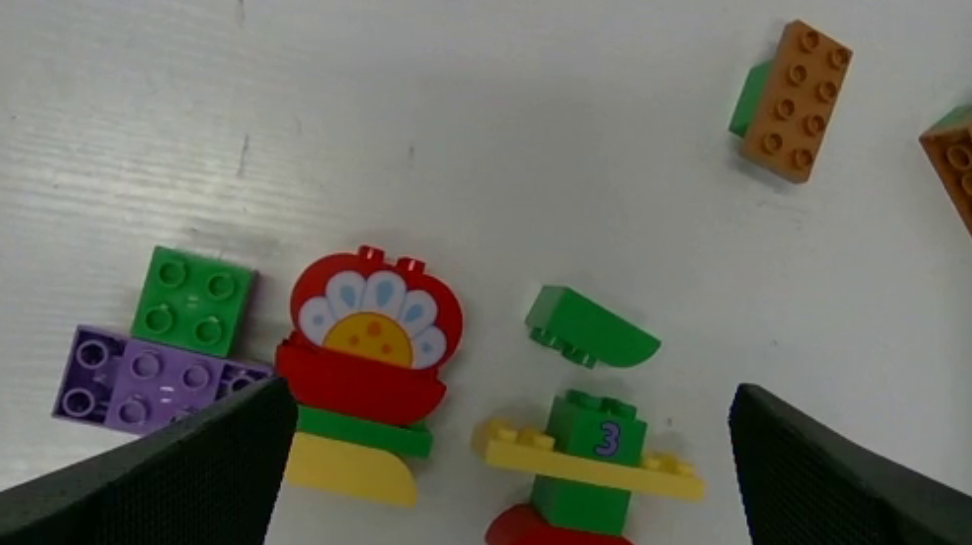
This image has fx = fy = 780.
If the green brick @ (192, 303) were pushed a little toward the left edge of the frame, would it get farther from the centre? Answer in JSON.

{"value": "yes"}

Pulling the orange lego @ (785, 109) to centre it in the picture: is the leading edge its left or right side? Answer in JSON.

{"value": "left"}

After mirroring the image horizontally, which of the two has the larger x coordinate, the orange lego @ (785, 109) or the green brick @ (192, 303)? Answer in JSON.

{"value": "the green brick"}

